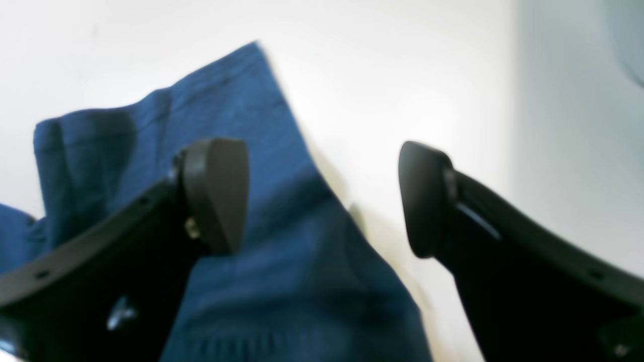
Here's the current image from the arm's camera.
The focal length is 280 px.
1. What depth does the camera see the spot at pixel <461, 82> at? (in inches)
The distance between the lens and the spot at pixel <461, 82> is 6.6 in.
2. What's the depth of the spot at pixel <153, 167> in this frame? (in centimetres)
The spot at pixel <153, 167> appears at a camera distance of 17.0 cm.
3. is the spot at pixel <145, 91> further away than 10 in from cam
No.
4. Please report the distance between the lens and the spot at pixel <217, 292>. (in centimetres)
The spot at pixel <217, 292> sits 15.0 cm from the camera.
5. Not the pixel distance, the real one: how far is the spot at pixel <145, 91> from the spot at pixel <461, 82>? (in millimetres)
As the crow flies, the spot at pixel <145, 91> to the spot at pixel <461, 82> is 198 mm.
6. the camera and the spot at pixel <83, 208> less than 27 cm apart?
Yes.
